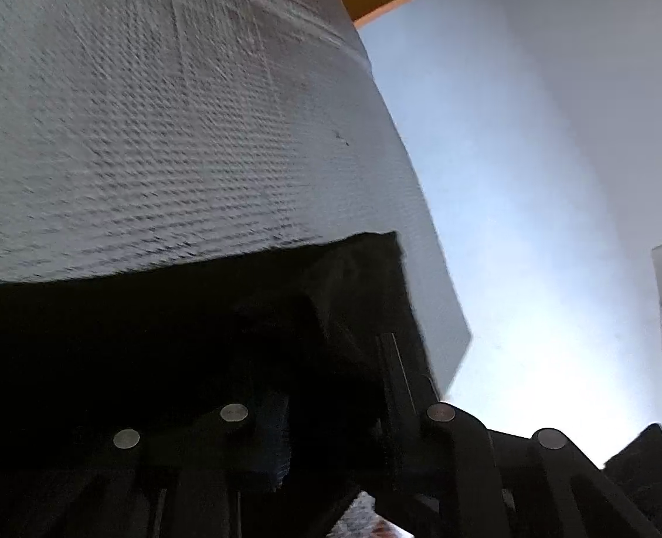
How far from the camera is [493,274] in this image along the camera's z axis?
1228mm

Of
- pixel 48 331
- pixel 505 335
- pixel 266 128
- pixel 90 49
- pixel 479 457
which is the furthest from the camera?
pixel 505 335

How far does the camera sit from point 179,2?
0.157 meters

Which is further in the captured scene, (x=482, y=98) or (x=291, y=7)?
(x=482, y=98)

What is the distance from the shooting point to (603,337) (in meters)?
1.057

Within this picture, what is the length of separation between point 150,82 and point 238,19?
0.107 m

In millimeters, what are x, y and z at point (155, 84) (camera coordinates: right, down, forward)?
(-83, -85, 139)

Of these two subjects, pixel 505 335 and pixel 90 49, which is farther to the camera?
pixel 505 335

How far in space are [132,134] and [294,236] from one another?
3.98 inches

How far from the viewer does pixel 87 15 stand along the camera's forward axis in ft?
0.354

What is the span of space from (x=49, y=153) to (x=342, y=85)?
0.268 m

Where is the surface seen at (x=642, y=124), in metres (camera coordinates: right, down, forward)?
(1.040, -0.465, 0.798)

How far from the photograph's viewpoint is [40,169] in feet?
0.302

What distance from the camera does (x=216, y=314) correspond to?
0.134 metres

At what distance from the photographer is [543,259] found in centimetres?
111.8

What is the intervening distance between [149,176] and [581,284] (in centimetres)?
134.5

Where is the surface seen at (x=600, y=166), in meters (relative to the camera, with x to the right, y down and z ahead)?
(0.898, -0.330, 0.924)

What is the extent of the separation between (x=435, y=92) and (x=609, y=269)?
89.4cm

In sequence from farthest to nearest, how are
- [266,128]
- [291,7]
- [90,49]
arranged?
[291,7]
[266,128]
[90,49]

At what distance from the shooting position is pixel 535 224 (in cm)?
110.4

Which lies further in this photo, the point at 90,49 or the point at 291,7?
the point at 291,7

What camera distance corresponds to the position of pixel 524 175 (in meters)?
1.074

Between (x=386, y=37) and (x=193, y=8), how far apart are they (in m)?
1.269
